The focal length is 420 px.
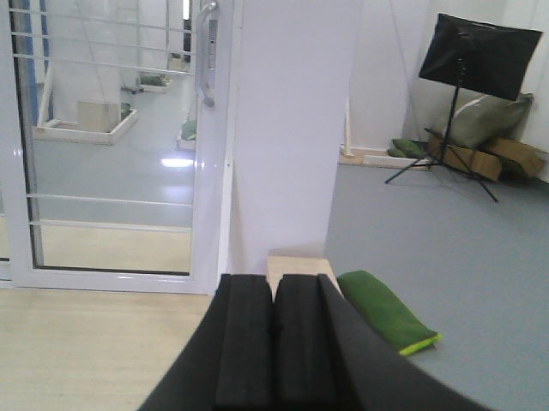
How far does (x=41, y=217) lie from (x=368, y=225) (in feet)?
5.70

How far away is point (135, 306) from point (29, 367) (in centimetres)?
39.7

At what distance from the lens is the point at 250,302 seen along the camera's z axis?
0.10 metres

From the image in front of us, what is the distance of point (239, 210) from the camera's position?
156.5cm

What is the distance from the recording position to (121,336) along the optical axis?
1.42 m

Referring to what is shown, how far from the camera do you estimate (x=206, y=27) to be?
135.7 cm

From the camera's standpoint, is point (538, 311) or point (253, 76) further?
point (538, 311)

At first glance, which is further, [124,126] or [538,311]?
[538,311]

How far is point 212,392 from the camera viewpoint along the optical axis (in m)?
0.07

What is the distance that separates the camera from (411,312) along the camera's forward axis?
5.476 ft

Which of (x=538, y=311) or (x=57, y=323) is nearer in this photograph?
(x=57, y=323)

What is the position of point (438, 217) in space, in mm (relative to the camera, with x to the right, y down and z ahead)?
(1081, 168, 2791)

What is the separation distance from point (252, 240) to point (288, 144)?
0.39 meters

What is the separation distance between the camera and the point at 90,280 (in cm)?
162.8

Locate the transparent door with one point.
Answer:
[111, 145]

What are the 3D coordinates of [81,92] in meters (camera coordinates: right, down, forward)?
(-0.634, -0.334, 1.422)

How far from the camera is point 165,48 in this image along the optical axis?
55.12 inches

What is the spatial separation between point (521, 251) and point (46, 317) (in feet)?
7.81
